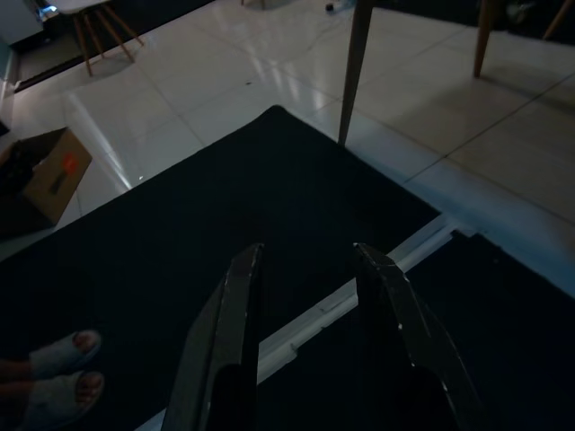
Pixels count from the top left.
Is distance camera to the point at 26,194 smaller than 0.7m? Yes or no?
no
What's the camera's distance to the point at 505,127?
Looks like 113.2cm.
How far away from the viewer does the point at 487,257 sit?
That's 86.2cm.
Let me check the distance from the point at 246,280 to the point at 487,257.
Close to 91.4cm.
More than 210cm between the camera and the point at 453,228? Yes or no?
no
